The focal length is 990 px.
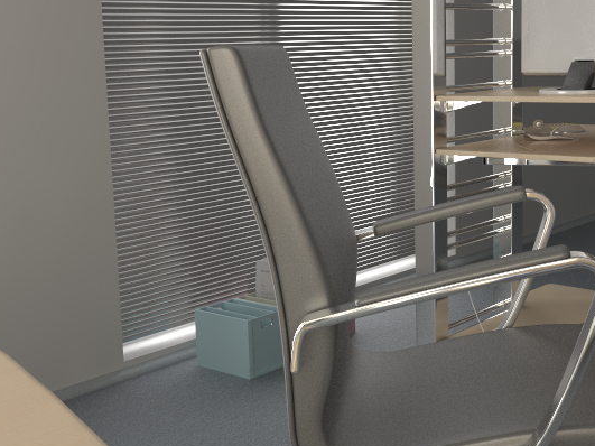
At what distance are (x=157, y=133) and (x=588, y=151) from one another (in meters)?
1.42

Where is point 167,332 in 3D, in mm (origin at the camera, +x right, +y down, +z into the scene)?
(-466, 391, 3563)

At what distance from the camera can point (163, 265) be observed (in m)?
3.42

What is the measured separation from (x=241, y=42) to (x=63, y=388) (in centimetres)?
139

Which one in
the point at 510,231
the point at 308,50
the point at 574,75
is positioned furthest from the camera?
the point at 308,50

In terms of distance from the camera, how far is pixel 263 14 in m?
3.68

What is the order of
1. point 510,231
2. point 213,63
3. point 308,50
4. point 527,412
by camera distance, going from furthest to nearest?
point 308,50 > point 510,231 > point 527,412 > point 213,63

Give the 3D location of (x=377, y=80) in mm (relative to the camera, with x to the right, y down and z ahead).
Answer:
(340, -611, 4244)

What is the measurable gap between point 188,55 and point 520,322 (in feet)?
4.71

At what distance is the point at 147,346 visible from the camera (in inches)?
134

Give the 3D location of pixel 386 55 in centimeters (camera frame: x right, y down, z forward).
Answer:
(38, -72, 428)

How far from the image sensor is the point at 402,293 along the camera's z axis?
4.07 feet

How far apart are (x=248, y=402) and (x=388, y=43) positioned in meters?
1.93

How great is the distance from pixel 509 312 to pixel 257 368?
1545 mm

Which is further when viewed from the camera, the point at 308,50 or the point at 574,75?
the point at 308,50

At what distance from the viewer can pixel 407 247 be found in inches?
178

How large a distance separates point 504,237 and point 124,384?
1354 mm

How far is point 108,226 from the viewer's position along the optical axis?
3142 mm

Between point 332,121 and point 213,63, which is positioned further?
point 332,121

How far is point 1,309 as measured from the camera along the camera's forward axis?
113 inches

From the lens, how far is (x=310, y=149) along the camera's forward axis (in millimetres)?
1575

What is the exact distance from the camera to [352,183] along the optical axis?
4.18m

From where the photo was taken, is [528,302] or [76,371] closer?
[76,371]
